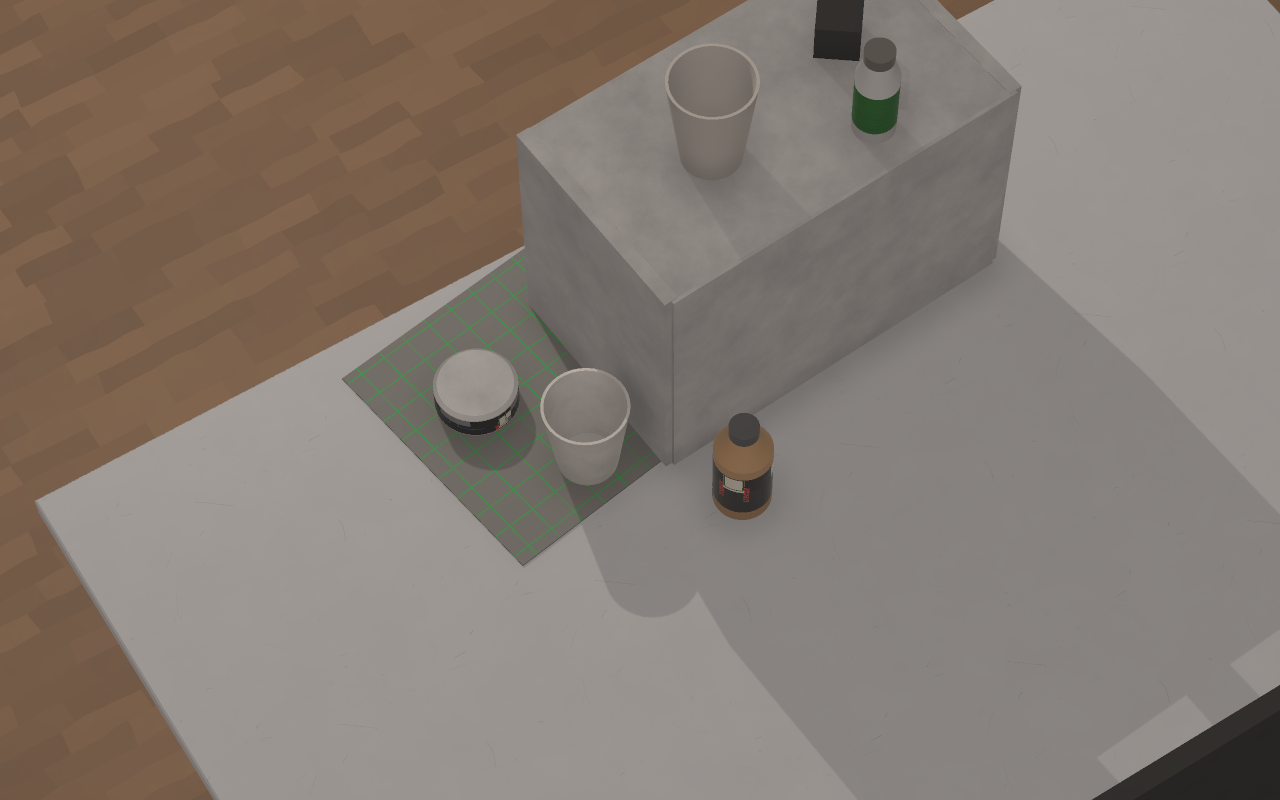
Please report the distance between the lens and the surface at (475, 263).
[A] 4.37 meters
[B] 1.60 meters
[C] 2.65 meters
[D] 7.22 meters
[A] 4.37 meters
Range to the cup @ (712, 107)?
[A] 1.40 meters
[B] 2.99 meters
[B] 2.99 meters
If I drew a straight line from the cube @ (838, 29) to the cup @ (712, 107), how long would it be?
[A] 0.14 meters
[B] 0.08 meters
[C] 0.04 meters
[D] 0.02 meters
[A] 0.14 meters
How far off is the cube @ (838, 29) from whoever took this picture?
[A] 3.02 meters
[B] 1.54 meters
[A] 3.02 meters
Camera distance of the bottle @ (876, 92)?
[A] 2.93 meters
[B] 4.88 meters
[C] 8.11 meters
[A] 2.93 meters
